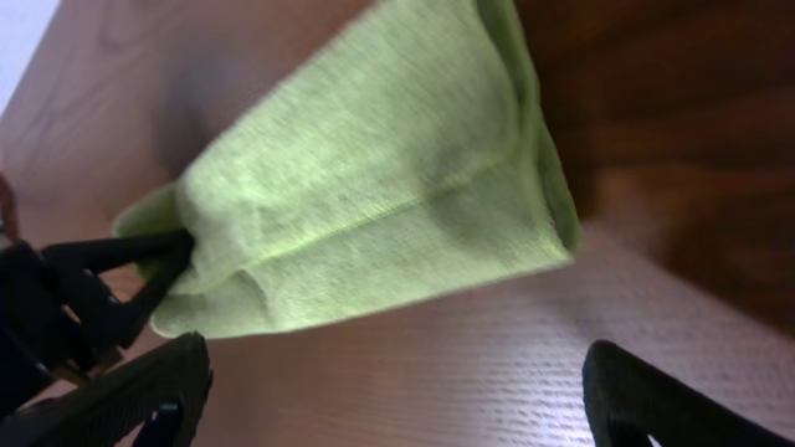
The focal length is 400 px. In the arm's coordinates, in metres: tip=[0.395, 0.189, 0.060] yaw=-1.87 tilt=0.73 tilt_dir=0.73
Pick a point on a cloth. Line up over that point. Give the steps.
Cloth: pixel (374, 198)
Spot straight below the gripper: (507, 306)
Offset right in the picture ≈ -0.043 m
Offset up in the picture ≈ 0.039 m
Picture right, in the arm's axes = (cos(yaw), sin(yaw)) = (cos(-1.87), sin(-1.87)) = (-0.295, -0.956)
Picture up, in the arm's axes = (-sin(yaw), cos(yaw)) = (0.956, -0.295)
Move = offset right × picture right + offset up × picture up = -0.043 × (-0.295, -0.956) + 0.039 × (0.956, -0.295) = (0.050, 0.030) m
Goal = tip + move = (0.395, 0.189) + (0.050, 0.030) = (0.445, 0.219) m
Distance to move = √(0.050² + 0.030²) = 0.058 m
Lined up already (within 0.02 m)? 0.058 ≥ 0.02, so no
